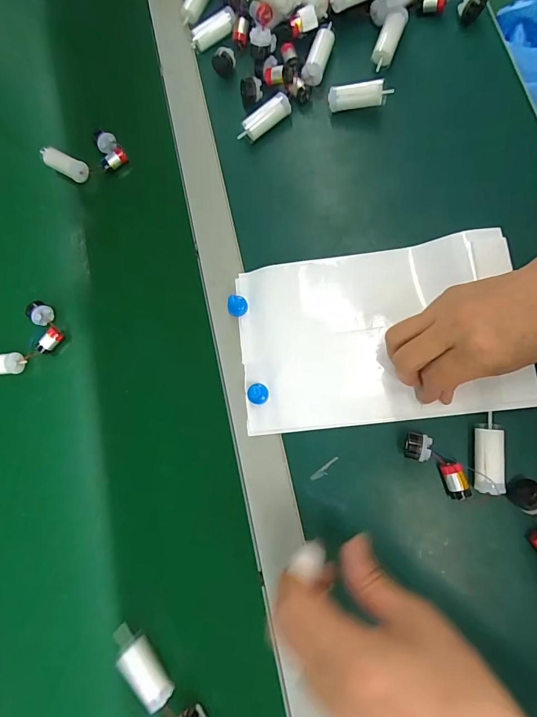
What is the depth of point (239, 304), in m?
0.35
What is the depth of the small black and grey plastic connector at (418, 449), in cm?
31.3
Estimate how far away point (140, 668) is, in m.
0.30
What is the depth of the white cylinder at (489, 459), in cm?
30.4
